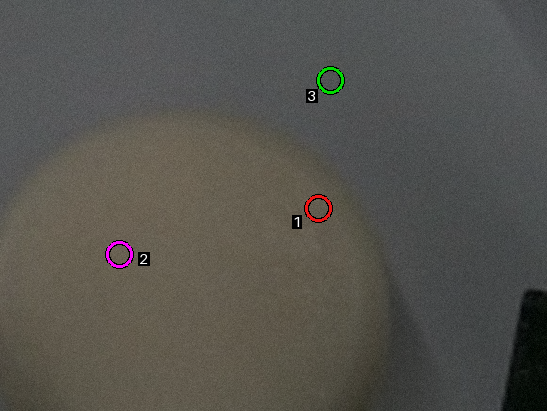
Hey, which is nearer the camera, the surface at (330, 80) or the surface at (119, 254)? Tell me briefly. The surface at (119, 254) is closer to the camera.
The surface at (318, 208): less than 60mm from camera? no
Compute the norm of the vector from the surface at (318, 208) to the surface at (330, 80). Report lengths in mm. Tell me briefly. 57mm or so.
